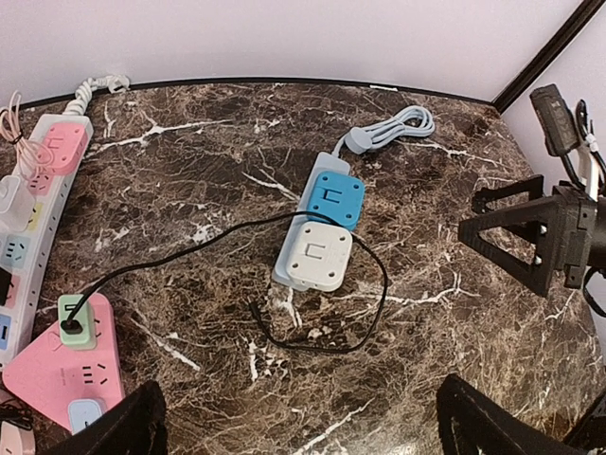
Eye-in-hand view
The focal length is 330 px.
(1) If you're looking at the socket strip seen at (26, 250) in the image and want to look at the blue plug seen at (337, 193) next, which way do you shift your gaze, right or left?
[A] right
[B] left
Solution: [A] right
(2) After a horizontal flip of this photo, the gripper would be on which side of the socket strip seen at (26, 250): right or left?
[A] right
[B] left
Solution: [B] left
